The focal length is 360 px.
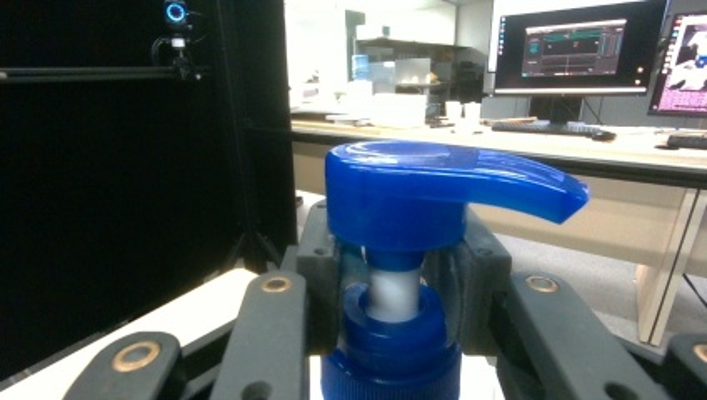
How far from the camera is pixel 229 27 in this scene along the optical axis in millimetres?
1366

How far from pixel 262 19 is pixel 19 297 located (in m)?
1.20

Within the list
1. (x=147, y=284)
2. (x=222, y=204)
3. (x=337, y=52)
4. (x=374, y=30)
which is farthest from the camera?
(x=374, y=30)

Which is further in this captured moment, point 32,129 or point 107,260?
point 107,260

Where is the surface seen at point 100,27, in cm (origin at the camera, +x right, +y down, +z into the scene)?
(-80.7, -55.8, 115.2)

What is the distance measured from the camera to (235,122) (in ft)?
4.83

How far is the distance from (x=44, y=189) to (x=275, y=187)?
0.76 metres

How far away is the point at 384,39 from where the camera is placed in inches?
193.99

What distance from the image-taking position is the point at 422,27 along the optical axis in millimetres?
4688

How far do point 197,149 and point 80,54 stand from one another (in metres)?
0.48

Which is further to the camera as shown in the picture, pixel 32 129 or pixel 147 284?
pixel 147 284

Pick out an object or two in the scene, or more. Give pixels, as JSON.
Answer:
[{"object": "white stem", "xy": [392, 292]}]

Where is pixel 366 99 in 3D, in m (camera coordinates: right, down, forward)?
(0.073, -0.545, 1.930)

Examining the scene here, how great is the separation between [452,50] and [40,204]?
4.63 m

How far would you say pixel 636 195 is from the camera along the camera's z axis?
1232 mm

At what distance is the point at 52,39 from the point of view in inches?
41.98

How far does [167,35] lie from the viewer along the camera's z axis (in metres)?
1.30

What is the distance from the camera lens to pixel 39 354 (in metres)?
1.18
